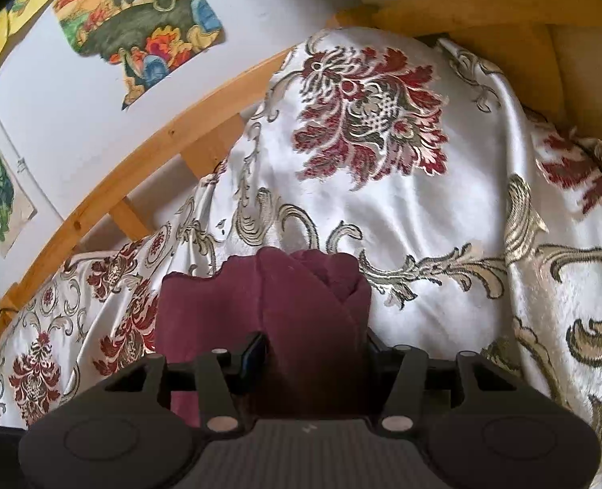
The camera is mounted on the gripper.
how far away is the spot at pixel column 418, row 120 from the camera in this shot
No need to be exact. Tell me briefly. 8in or so.
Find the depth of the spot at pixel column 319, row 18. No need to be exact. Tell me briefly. Its depth is about 16in.
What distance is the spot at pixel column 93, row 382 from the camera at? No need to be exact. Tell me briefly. I'd estimate 11in.
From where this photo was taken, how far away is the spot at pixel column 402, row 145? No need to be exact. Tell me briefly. Roughly 8in.
